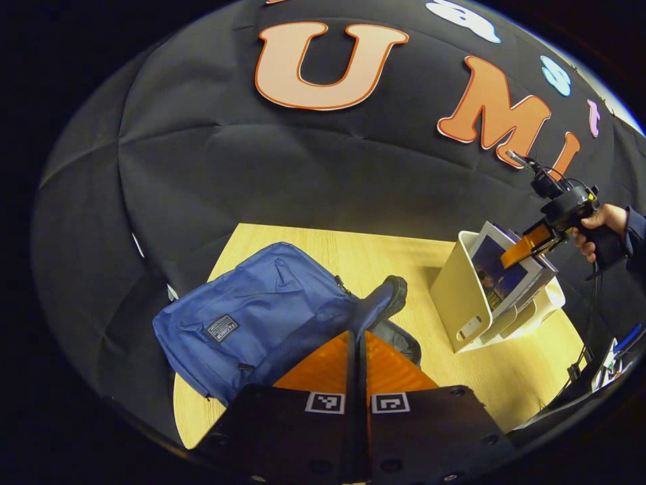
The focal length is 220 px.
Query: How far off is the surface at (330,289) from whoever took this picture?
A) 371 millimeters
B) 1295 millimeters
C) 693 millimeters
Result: A)
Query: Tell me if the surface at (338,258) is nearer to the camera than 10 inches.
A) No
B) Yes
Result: A)
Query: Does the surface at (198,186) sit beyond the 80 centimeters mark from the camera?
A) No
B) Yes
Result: A)
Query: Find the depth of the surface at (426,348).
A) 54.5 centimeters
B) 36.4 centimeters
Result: B)
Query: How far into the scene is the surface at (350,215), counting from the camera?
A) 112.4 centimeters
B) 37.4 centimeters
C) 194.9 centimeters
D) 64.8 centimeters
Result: D)
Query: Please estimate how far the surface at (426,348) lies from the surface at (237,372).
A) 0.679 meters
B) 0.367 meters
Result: B)
